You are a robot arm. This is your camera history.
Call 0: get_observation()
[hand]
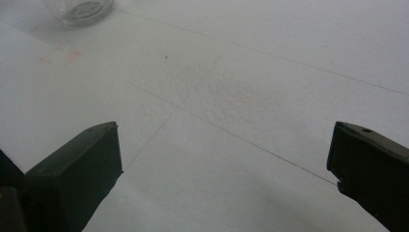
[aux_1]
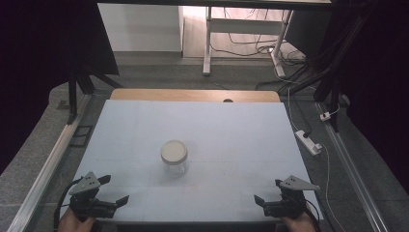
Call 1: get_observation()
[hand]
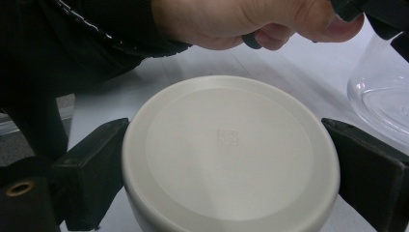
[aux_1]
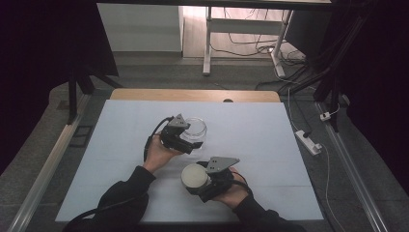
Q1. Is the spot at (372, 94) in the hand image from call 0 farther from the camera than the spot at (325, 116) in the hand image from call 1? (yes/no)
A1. no

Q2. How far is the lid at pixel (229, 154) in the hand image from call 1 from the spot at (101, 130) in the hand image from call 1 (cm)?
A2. roughly 4.8 cm

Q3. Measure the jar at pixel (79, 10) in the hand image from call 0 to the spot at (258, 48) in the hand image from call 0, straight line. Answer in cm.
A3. roughly 26.6 cm

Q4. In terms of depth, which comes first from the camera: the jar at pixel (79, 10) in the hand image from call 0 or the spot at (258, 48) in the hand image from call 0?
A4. the spot at (258, 48) in the hand image from call 0

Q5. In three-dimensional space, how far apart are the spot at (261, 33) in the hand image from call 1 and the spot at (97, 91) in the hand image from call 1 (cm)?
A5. roughly 18.7 cm

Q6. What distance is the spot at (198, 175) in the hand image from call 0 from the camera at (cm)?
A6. roughly 14.4 cm

